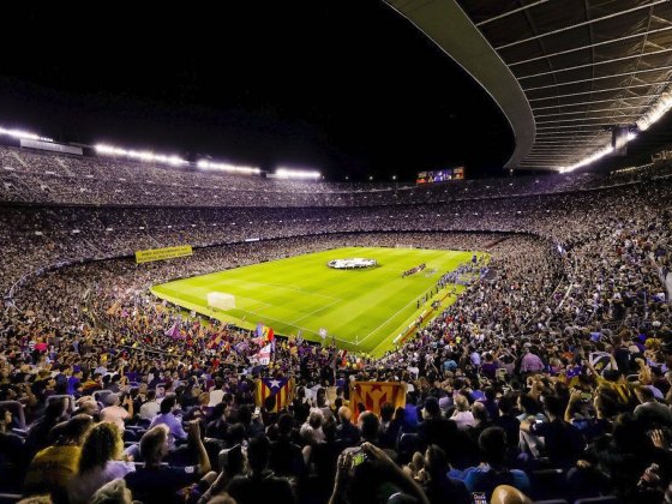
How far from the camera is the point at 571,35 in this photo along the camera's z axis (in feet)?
32.2

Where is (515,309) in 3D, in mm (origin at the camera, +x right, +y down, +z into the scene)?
(10507, 3355, 20986)

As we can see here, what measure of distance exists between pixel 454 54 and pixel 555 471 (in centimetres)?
1067

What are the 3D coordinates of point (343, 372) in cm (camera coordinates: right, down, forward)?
(31, 506, 1470)

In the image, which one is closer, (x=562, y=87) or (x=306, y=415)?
(x=306, y=415)

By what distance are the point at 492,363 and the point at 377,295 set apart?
898 inches

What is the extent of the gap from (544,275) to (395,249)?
39.9m

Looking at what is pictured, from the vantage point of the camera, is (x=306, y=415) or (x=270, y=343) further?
(x=270, y=343)

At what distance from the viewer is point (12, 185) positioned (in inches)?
1532

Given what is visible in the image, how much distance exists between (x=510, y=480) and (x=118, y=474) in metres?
3.46

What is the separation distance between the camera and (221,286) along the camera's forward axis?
38.3 m

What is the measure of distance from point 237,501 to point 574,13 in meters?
11.8

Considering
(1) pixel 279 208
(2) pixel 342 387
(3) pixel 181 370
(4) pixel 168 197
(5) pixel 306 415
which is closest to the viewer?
(5) pixel 306 415

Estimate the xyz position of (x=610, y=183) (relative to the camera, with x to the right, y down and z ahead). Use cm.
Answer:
(3832, -965, 5056)

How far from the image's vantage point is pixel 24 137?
165ft

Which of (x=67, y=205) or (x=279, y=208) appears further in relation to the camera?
(x=279, y=208)

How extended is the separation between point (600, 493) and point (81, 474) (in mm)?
4535

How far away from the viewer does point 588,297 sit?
1654 cm

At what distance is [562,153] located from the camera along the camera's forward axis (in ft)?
93.3

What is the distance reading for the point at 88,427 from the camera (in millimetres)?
3493

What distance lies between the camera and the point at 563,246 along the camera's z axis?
111ft

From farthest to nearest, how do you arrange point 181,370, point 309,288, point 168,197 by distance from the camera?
point 168,197 → point 309,288 → point 181,370

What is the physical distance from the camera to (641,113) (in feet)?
56.3
